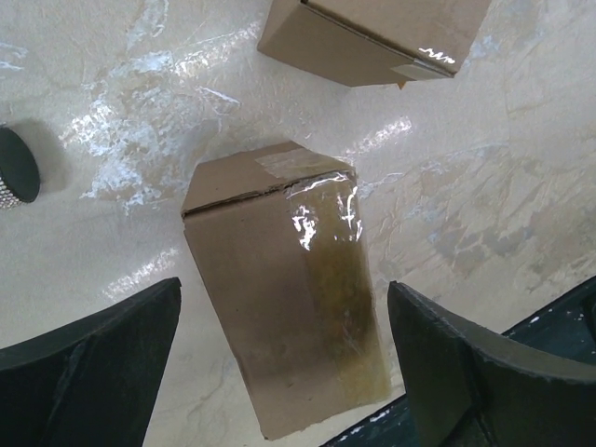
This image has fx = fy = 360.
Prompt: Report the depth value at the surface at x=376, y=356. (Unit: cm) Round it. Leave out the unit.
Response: 15

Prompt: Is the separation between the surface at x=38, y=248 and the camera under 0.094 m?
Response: nope

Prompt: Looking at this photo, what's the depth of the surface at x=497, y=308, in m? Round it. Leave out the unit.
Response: 0.30

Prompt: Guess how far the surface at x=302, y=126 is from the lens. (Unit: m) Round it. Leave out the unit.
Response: 0.22

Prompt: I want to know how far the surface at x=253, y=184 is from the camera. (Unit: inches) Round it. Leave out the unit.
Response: 5

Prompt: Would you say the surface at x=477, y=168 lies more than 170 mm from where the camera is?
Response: yep

